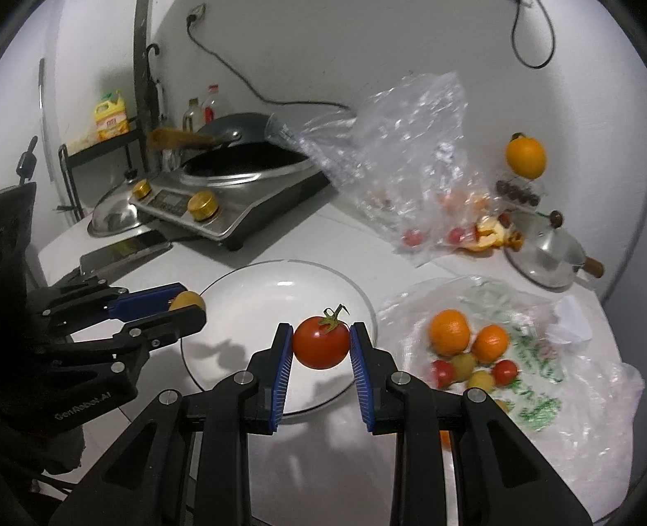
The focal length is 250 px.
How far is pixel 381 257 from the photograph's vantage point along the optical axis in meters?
0.350

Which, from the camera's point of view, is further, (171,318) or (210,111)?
(210,111)

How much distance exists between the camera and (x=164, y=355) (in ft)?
0.680

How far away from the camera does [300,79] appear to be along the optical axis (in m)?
0.560

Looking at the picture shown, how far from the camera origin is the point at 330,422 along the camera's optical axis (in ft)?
0.556

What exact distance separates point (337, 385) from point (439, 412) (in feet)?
0.421

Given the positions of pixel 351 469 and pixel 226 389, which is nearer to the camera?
pixel 226 389

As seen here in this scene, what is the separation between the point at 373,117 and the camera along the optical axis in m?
0.290

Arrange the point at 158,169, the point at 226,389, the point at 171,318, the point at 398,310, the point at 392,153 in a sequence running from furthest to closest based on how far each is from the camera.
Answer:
the point at 158,169 > the point at 392,153 > the point at 398,310 > the point at 171,318 > the point at 226,389

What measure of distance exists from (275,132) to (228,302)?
343 millimetres

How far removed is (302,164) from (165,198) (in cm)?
24.3

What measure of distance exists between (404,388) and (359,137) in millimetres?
327

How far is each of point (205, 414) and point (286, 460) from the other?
12.8 cm

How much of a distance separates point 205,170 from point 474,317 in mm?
454

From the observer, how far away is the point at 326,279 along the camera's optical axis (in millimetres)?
269

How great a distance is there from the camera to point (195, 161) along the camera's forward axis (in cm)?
43.5

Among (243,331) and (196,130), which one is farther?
(196,130)

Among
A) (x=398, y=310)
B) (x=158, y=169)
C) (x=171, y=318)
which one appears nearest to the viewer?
(x=171, y=318)

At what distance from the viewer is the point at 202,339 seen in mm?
213

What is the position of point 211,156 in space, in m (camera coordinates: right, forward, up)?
(-0.215, 0.425, 0.205)

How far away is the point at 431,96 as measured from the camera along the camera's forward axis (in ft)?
0.915

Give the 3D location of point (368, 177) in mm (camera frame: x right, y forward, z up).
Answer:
(73, 392, 139)

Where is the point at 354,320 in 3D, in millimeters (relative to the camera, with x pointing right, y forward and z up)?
(28, 230, -53)
